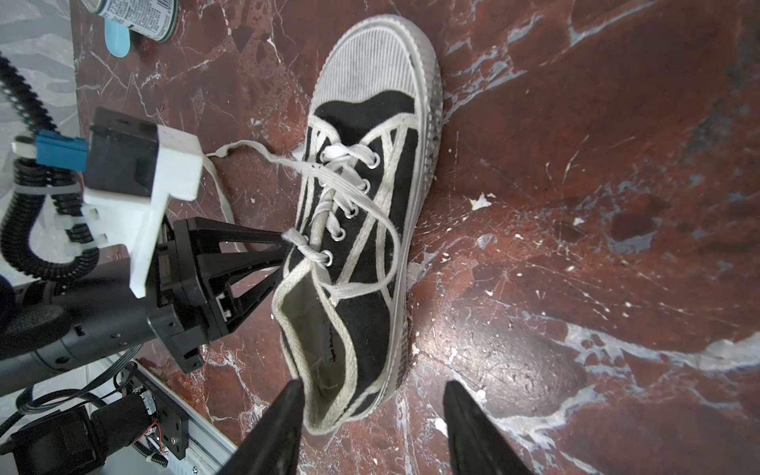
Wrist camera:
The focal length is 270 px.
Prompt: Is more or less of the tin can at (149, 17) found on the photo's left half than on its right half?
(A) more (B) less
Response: (A) more

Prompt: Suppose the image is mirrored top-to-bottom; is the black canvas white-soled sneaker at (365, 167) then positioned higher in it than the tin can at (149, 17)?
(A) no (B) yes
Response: (B) yes

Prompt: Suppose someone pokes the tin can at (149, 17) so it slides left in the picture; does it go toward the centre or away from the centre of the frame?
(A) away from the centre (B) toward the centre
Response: (A) away from the centre

